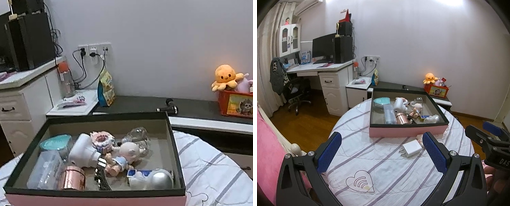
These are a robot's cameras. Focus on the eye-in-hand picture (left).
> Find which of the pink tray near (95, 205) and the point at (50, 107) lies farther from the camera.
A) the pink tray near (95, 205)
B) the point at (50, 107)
B)
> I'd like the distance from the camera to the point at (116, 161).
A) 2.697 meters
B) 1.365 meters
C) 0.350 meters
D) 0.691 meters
C)
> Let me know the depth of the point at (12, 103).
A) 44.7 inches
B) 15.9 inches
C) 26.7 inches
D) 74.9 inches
A)
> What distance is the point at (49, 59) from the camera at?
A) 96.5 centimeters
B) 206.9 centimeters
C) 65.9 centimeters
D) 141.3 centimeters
D)
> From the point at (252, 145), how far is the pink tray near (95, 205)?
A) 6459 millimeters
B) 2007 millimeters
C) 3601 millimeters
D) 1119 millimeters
D)
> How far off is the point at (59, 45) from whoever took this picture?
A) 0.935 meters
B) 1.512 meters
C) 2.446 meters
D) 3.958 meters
B)
